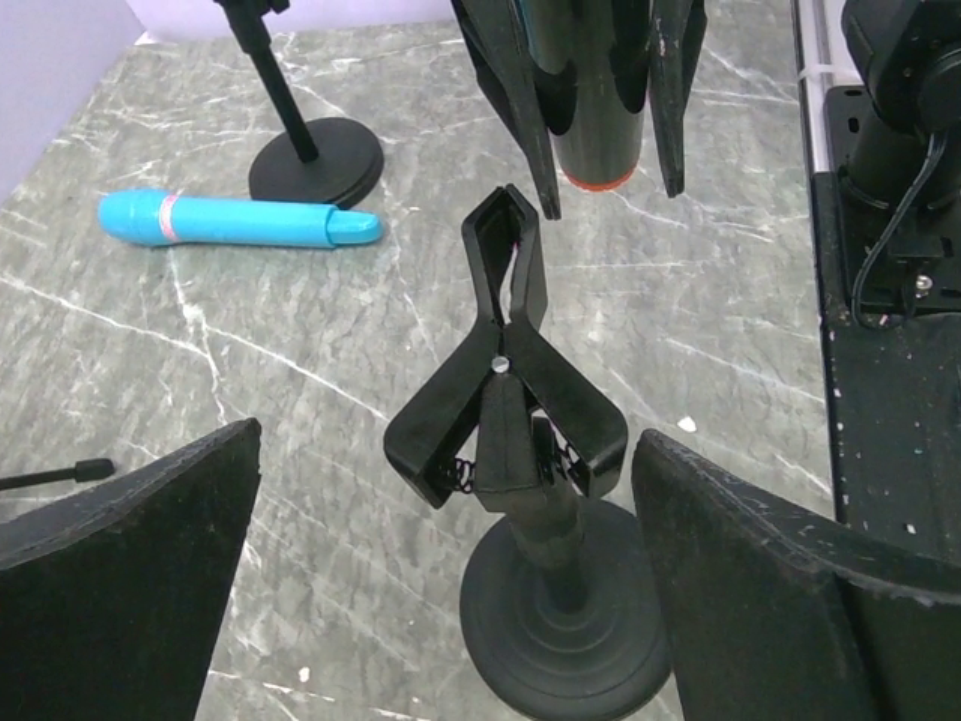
the blue microphone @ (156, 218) separation from fingertips ... 447 mm
required lateral move for the small tripod stand @ (559, 604) ... right
